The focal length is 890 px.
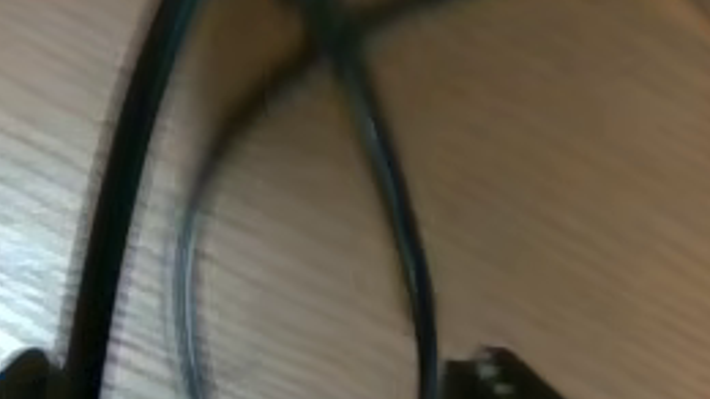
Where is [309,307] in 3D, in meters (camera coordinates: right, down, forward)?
(-0.010, 0.022, 0.189)

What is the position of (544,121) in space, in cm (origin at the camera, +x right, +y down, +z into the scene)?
(3.9, -1.7, 18.8)

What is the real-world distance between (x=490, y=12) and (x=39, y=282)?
0.11 meters

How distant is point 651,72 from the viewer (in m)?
0.19

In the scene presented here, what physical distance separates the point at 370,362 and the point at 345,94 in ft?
0.19

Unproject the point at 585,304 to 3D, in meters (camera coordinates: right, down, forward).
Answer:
(0.048, 0.022, 0.198)

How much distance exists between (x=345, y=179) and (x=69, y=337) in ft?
0.21

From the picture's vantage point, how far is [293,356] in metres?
0.19

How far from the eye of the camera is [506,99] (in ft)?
0.61

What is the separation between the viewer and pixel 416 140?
18.5 centimetres

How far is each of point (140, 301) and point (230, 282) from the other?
0.062 ft

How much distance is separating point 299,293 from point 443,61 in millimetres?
56

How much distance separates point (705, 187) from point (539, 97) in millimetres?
42

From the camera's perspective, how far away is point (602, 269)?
0.20 meters

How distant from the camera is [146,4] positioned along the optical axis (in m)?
0.17

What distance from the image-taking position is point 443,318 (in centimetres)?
19.4

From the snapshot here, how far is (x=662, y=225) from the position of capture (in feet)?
0.65

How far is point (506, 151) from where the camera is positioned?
0.19 m
